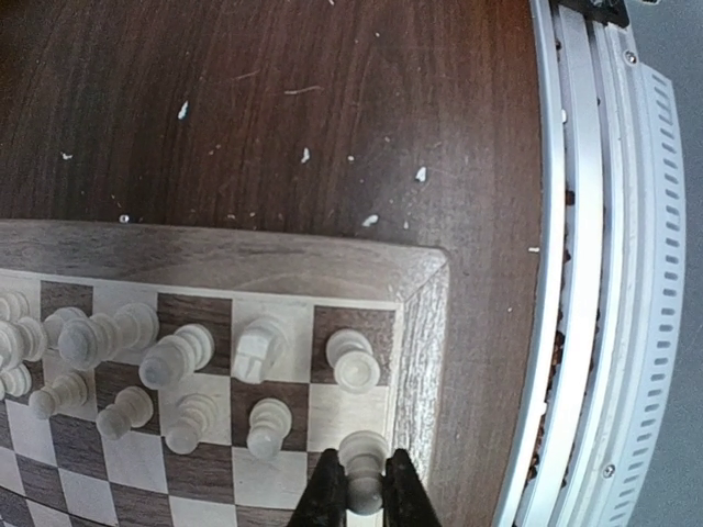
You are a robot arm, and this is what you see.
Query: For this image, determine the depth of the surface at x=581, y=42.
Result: 178 mm.
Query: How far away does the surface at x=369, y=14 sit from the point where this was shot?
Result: 160 mm.
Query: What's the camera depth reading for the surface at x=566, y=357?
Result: 178 mm.
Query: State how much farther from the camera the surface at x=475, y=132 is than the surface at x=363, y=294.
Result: 31 mm.
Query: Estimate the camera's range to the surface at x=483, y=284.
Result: 170 mm.
